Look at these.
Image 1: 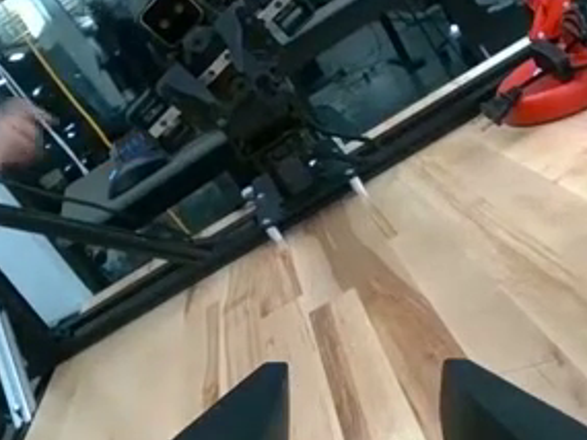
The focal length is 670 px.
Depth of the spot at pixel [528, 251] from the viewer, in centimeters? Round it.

46

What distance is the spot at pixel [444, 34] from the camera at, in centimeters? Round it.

411

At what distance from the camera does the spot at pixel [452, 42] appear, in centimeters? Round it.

409

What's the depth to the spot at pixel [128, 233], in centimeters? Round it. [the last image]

77

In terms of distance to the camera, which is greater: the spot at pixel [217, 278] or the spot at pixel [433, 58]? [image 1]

spot at pixel [433, 58]

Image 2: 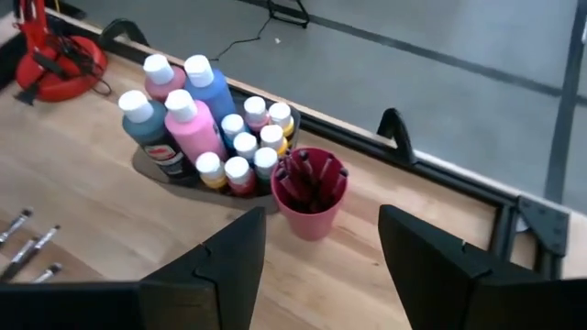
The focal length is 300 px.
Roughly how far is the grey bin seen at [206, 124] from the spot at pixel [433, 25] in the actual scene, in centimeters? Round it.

199

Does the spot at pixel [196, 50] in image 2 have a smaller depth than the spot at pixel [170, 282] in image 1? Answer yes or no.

No

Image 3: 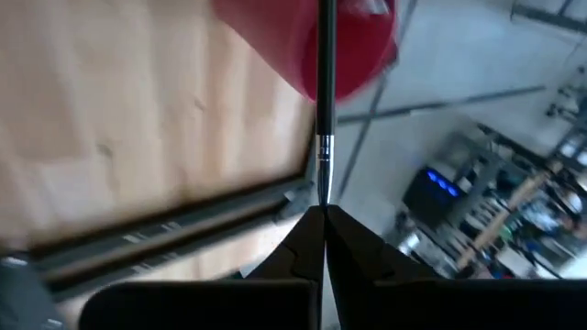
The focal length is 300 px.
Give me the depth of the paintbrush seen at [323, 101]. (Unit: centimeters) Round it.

10

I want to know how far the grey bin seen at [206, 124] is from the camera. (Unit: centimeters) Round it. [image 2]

33

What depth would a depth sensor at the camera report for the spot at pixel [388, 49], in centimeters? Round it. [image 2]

177

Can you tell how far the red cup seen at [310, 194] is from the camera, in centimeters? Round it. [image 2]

35

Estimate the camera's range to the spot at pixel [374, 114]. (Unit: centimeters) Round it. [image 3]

205

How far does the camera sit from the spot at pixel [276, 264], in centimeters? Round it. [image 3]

6

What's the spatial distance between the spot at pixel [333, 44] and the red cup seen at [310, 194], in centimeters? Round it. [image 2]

165

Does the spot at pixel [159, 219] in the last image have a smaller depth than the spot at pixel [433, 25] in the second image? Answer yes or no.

Yes

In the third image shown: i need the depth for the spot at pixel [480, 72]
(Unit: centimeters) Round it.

262

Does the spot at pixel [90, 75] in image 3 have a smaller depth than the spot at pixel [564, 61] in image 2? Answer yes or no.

Yes

